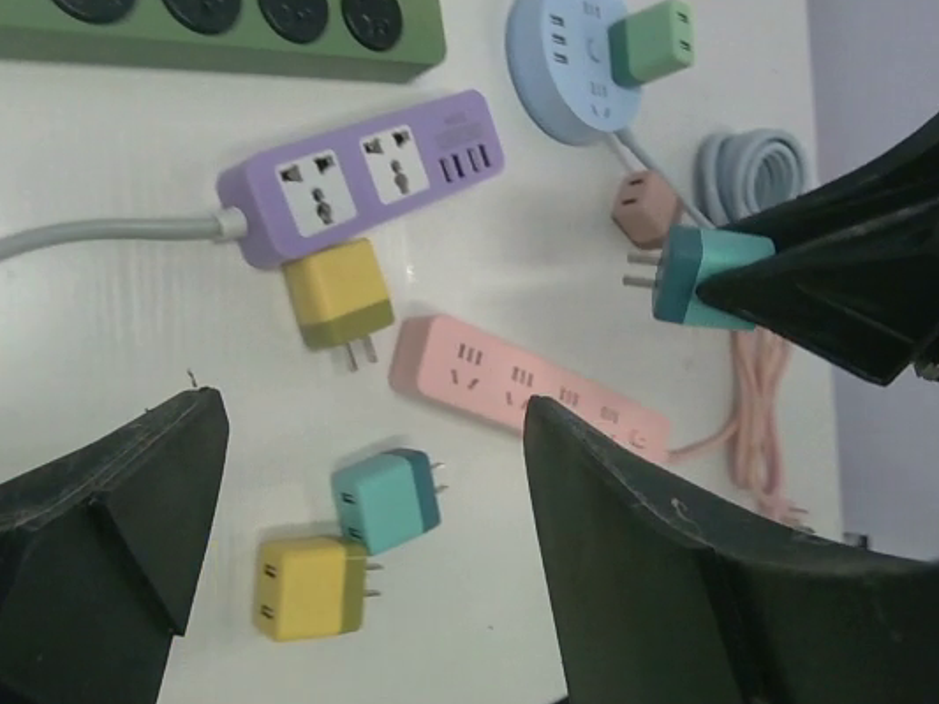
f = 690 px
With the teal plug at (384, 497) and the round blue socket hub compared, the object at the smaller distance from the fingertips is the teal plug.
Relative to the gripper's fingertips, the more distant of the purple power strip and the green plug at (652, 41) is the green plug.
